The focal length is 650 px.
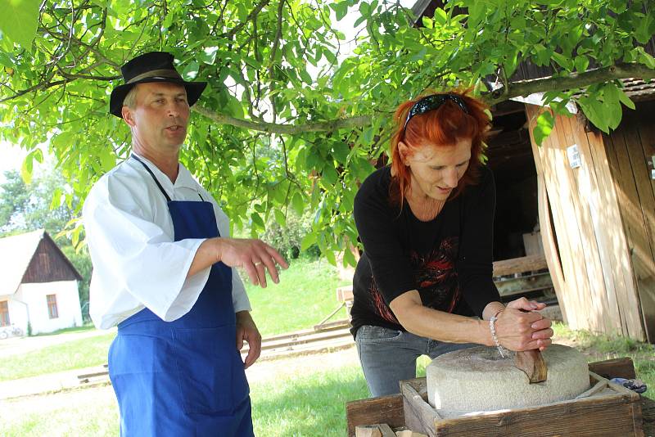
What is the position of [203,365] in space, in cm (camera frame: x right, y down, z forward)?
(-41, 49, 216)

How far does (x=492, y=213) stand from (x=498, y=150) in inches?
323

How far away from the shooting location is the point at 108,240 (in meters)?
2.02

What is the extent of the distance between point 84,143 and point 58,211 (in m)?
62.8

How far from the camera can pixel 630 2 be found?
335 centimetres

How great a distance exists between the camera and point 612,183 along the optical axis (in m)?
6.58

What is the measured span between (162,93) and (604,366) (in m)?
1.80

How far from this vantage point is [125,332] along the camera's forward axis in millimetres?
2150

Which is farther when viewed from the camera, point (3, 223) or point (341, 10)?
point (3, 223)

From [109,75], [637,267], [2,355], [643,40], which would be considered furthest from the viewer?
[2,355]

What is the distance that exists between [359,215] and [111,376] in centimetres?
99

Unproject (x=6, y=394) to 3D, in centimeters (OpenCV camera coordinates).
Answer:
(-528, 291, 1077)

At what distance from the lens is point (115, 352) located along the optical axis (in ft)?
7.11

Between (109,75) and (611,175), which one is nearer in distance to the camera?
(109,75)

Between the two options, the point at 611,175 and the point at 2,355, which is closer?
the point at 611,175

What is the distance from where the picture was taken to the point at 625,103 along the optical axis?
304cm

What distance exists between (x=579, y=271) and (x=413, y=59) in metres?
5.80

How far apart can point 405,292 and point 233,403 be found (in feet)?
2.36

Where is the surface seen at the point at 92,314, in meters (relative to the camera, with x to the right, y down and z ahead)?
(-0.80, 0.33, 2.22)

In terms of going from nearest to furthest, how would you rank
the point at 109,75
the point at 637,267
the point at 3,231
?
1. the point at 109,75
2. the point at 637,267
3. the point at 3,231

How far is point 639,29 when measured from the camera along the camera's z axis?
2.77 meters

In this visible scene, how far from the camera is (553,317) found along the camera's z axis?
29.8ft

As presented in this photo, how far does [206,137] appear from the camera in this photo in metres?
3.95
